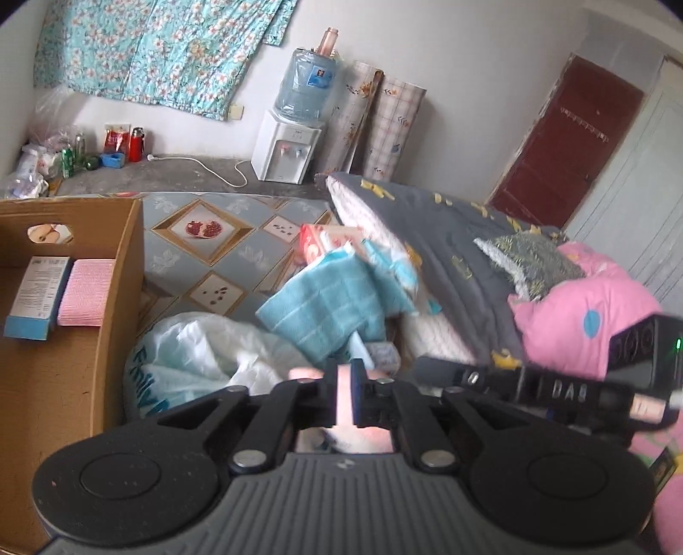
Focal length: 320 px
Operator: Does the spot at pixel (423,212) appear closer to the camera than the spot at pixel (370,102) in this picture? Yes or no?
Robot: Yes.
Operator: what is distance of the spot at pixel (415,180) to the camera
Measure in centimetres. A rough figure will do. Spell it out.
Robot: Two hundred twenty-six centimetres.
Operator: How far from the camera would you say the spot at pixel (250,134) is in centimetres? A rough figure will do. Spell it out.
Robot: One hundred sixty centimetres.
